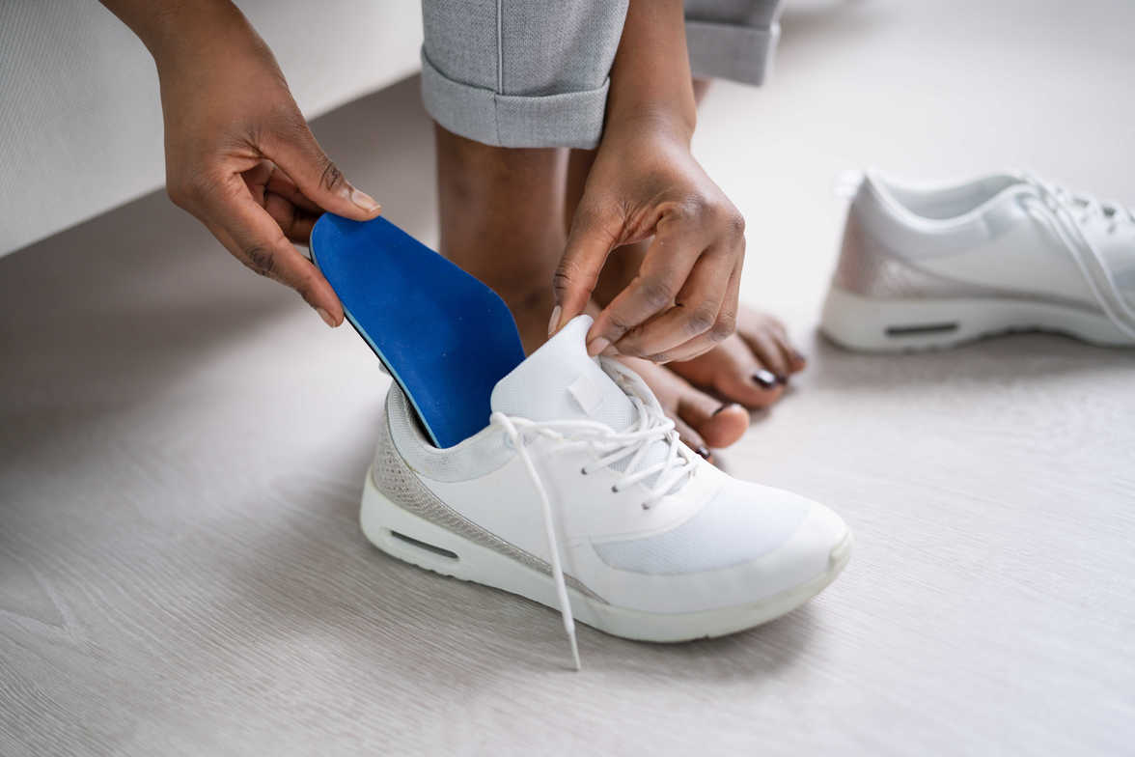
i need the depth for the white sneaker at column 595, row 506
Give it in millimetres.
677 mm.

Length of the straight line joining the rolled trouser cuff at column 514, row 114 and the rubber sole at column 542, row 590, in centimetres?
26.6 cm.

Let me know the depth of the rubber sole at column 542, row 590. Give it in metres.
0.709 m.

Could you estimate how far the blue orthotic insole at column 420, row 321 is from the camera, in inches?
28.8 in.

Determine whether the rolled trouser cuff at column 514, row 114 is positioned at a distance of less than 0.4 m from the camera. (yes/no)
No.

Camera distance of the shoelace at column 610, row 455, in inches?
26.7 in.

